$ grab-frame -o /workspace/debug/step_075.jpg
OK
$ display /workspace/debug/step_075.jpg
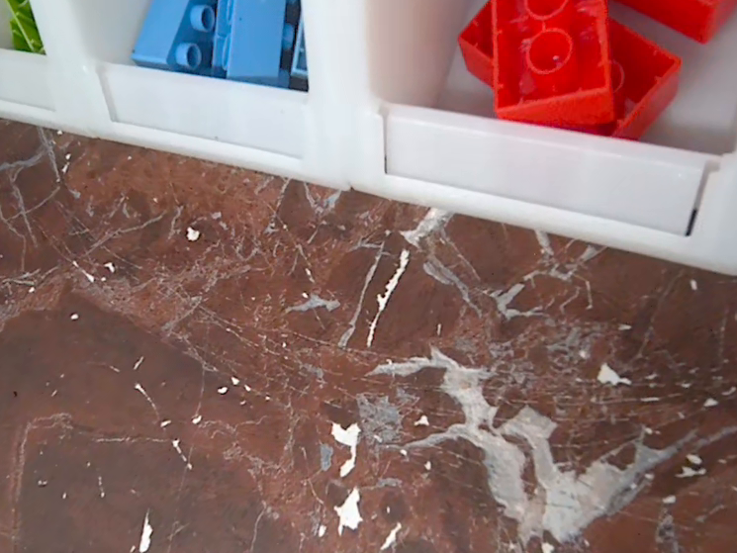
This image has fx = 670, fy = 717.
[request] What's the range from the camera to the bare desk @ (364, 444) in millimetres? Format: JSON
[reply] {"answer_mm": 228}
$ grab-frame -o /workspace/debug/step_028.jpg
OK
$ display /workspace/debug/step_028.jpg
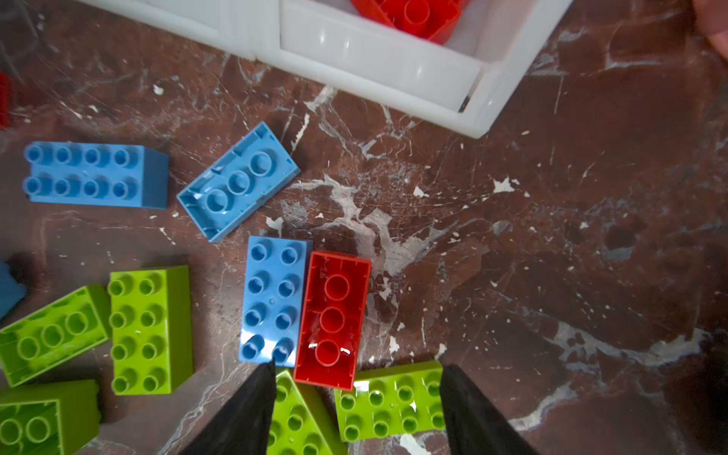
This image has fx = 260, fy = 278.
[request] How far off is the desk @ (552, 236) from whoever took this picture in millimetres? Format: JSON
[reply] {"answer_mm": 152}
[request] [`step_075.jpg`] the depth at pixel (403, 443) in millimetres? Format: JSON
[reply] {"answer_mm": 224}
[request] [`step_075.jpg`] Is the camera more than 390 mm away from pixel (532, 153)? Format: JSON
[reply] {"answer": false}
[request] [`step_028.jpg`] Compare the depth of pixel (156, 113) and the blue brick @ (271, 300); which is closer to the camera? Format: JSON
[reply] {"answer": "blue brick @ (271, 300)"}
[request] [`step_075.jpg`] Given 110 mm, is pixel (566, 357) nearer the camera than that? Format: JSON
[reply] {"answer": false}
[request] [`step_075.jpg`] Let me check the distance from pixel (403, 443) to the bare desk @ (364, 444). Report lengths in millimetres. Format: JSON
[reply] {"answer_mm": 14}
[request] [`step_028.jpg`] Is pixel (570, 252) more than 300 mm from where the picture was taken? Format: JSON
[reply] {"answer": false}
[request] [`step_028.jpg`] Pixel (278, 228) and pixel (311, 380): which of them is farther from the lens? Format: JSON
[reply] {"answer": "pixel (278, 228)"}
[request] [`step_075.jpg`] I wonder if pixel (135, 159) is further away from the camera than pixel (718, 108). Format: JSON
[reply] {"answer": true}
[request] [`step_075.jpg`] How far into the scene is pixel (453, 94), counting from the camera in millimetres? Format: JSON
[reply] {"answer_mm": 251}
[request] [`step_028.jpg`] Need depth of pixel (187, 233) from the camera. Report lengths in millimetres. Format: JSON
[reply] {"answer_mm": 159}
